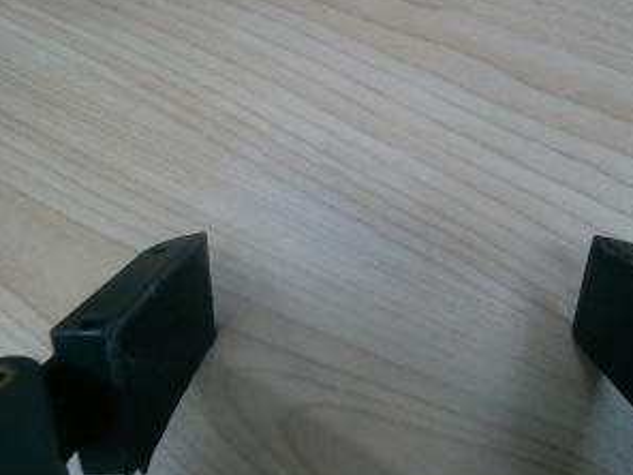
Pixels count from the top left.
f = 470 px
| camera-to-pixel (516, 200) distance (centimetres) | 11.4 |
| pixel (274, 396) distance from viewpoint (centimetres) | 9.5 |
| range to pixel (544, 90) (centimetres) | 13.0 |
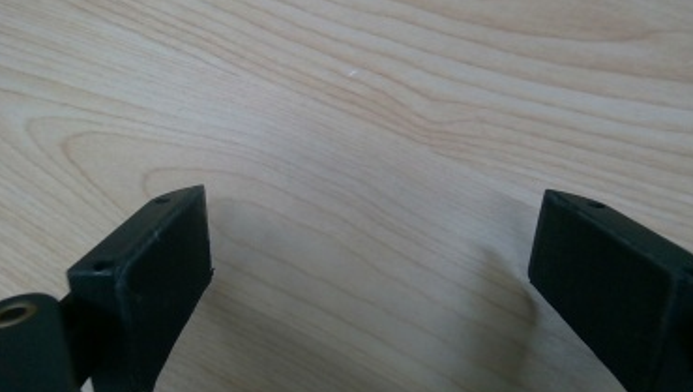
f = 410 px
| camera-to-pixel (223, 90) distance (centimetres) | 13.0 |
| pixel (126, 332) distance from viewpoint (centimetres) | 6.0 |
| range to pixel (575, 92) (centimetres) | 13.5 |
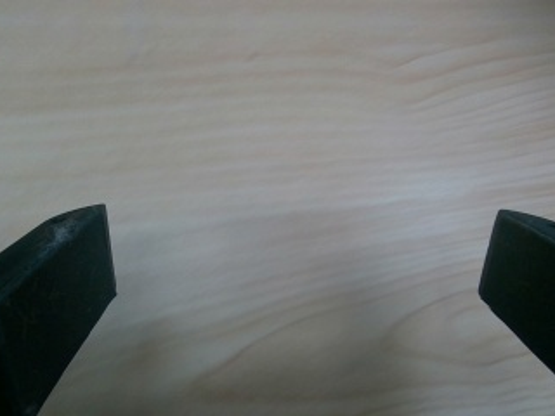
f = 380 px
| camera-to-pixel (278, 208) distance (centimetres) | 13.3 |
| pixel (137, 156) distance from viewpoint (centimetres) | 14.0 |
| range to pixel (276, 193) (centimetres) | 13.7 |
